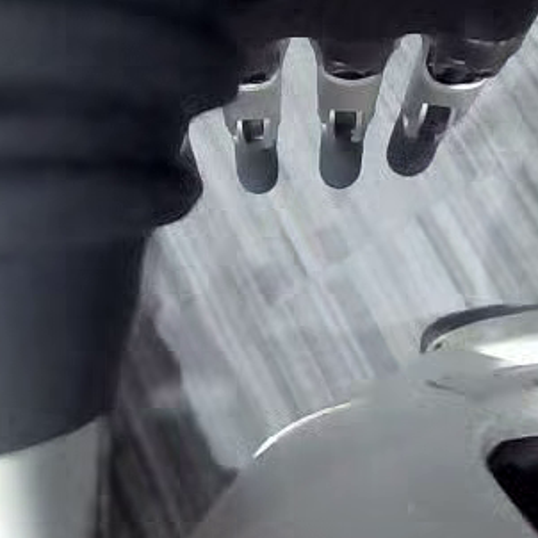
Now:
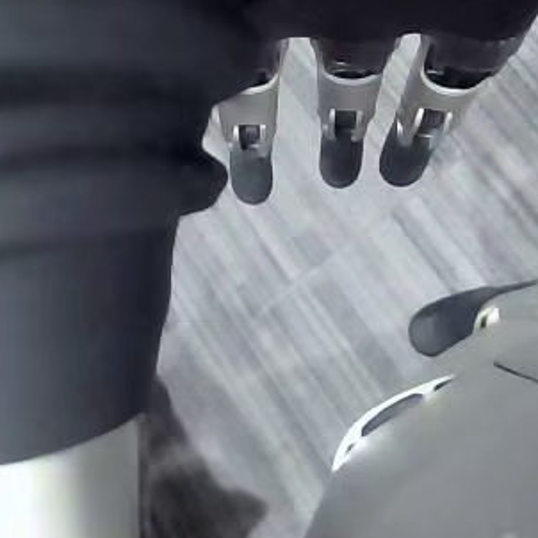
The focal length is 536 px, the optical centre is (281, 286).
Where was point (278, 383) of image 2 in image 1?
[286, 374]
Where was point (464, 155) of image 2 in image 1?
[497, 166]
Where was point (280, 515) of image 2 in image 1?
hidden
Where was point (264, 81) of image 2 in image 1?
on the gripper
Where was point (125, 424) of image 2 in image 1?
on the gripper
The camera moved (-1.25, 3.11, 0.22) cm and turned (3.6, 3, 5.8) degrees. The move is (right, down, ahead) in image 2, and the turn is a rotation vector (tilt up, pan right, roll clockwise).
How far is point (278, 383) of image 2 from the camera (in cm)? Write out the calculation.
In image 1: (286, 374)
Lens distortion: small
With the camera's turn undone = (286, 374) rotated by (-3.6, -3, -5.8) degrees = (269, 409)
Disparity in y = 409 - 383 = 26 px
Pixels from centre = 409 - 286 = 123 px
Depth = (focal length × move down - pixels from centre × move ahead) / disparity = (536 × 3.11 - 123 × 0.22) / 26 = (1666.96 - 27.06) / 26 = 1639.9 / 26 = 63.1 cm
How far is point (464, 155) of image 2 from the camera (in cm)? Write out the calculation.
In image 1: (497, 166)
Lens distortion: small
With the camera's turn undone = (497, 166) rotated by (-3.6, -3, -5.8) degrees = (451, 184)
Disparity in y = 184 - 155 = 29 px
Pixels from centre = 184 - 286 = -102 px
Depth = (focal length × move down - pixels from centre × move ahead) / disparity = (536 × 3.11 - (-102) × 0.22) / 29 = (1666.96 - (-22.44)) / 29 = 1689.4 / 29 = 58.3 cm
